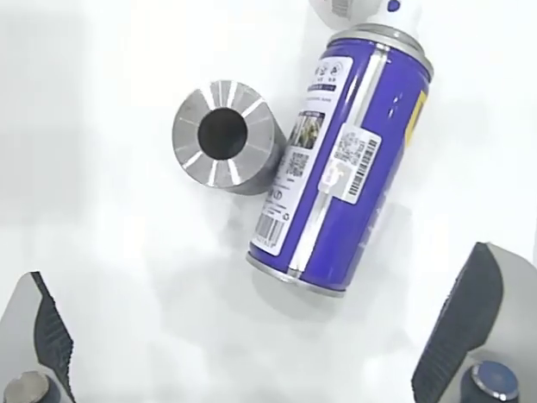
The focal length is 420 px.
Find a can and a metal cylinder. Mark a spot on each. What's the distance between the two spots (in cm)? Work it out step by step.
Can: at (372, 77), depth: about 14.9 cm
Metal cylinder: at (227, 136), depth: about 15.7 cm
Gap across the image: about 5.7 cm
Depth gap = 15.7 - 14.9 = 0.8 cm
Straight-line distance = sqrt(gap across the image^2 + depth gap^2) = sqrt(5.7^2 + 0.8^2) = 5.8 cm
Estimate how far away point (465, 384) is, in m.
0.074
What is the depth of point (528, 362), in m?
0.078
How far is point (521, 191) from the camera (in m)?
0.186
